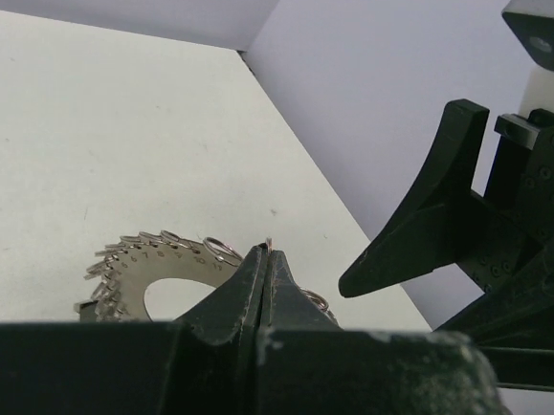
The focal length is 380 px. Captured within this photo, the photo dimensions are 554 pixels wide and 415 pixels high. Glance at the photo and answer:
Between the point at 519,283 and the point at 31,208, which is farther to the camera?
the point at 31,208

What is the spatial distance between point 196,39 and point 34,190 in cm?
48.6

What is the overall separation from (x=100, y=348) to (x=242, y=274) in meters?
0.080

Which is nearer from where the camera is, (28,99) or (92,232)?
(92,232)

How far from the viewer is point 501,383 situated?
6.40 inches

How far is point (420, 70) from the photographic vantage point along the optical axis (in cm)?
63.1

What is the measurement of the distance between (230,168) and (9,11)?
0.356m

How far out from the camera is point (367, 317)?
1.848ft

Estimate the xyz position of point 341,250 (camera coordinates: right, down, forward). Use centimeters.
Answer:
(10.6, 7.0, 62.1)

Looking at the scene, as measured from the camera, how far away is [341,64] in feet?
2.367

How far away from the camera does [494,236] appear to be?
0.194m

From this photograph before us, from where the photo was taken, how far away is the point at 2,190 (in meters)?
0.365

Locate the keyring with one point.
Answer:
(141, 272)

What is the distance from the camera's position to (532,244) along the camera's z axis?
172mm

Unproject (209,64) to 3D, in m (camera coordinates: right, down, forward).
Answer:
(-0.128, -0.270, 0.713)

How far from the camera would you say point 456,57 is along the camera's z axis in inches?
23.33

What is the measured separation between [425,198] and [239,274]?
12.5 cm
